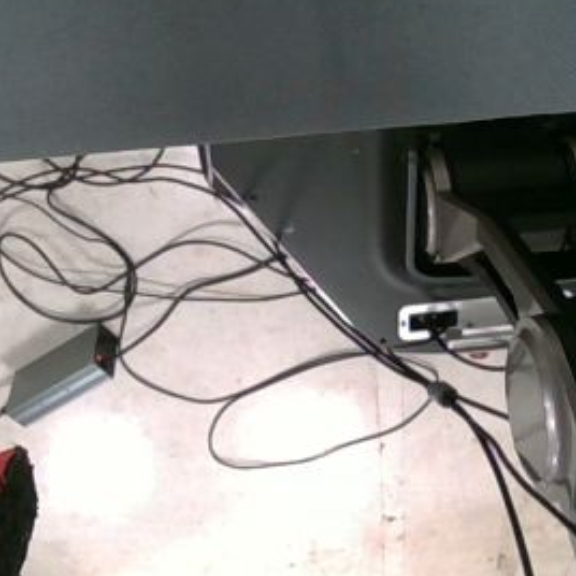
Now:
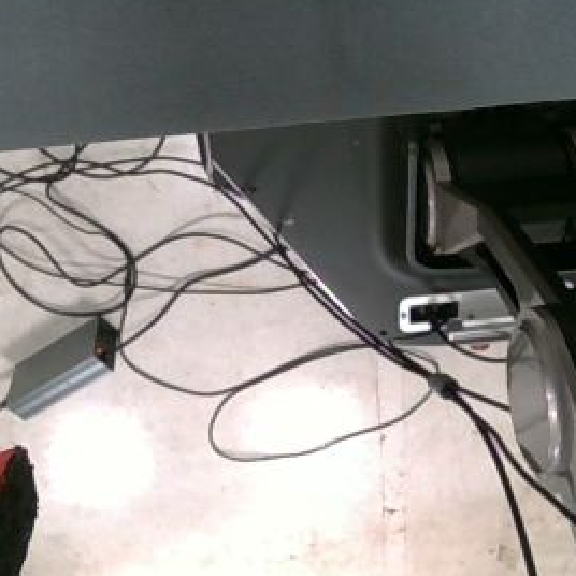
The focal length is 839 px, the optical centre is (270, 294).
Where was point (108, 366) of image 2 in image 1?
[108, 373]
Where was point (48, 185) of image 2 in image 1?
[49, 193]
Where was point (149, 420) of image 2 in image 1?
[148, 426]
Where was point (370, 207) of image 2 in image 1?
[370, 215]
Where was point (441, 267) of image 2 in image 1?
[441, 276]
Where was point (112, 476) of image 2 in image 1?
[112, 483]
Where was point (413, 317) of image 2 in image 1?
[413, 325]
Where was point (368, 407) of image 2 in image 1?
[367, 415]
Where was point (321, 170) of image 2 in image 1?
[321, 179]
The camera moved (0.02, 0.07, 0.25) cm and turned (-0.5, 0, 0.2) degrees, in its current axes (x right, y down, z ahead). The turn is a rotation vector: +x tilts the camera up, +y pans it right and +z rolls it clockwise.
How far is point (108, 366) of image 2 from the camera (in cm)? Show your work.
Same point in image 1: (108, 373)
Lens distortion: small
Corrected for the turn = (108, 373) rotated by (0.5, 0, -0.2) degrees = (108, 366)
Parallax in x = 108 - 108 = 0 px, too small to triangulate
Depth ≈ 138.1 cm
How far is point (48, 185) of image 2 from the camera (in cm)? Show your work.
Same point in image 1: (49, 193)
Lens distortion: small
Corrected for the turn = (49, 193) rotated by (0.5, 0, -0.2) degrees = (48, 186)
Parallax in y = 186 - 185 = 1 px, too small to triangulate
Depth ≈ 124.0 cm
